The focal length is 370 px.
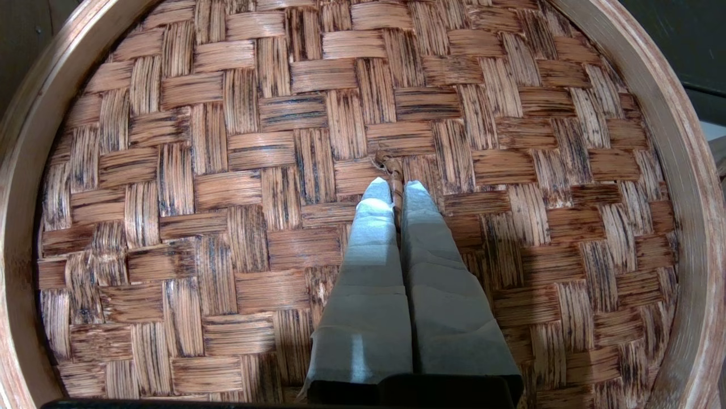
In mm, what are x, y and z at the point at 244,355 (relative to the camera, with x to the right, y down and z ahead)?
(-41, 50, 127)

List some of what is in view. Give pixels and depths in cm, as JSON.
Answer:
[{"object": "bamboo steamer lid", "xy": [238, 187], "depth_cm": 13.4}, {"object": "small loop handle", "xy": [391, 165], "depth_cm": 13.6}]

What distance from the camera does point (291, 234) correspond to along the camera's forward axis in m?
0.131

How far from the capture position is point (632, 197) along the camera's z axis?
0.488 ft

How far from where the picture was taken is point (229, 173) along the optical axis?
13.5 centimetres

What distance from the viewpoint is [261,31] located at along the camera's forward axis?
0.148 m

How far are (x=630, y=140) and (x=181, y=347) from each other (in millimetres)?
194

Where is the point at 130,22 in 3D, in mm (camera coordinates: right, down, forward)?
(-97, -78, 152)

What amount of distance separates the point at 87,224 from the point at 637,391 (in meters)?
0.218

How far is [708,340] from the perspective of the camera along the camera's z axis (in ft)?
0.443

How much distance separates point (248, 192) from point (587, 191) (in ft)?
0.425

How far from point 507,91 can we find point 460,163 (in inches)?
1.45

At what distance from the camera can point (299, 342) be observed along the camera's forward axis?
0.419 feet

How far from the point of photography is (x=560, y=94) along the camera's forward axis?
151mm

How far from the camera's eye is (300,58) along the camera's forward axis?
144 mm
